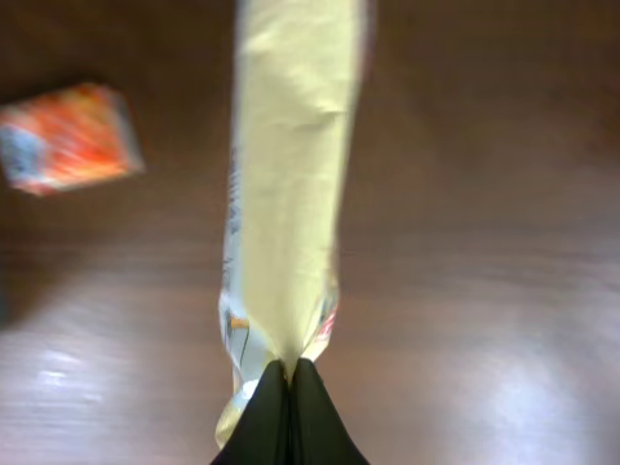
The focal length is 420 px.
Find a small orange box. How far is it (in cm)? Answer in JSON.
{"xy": [67, 149], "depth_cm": 26.7}
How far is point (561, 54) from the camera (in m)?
0.256
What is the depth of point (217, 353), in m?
0.333
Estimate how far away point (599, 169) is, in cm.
27.2
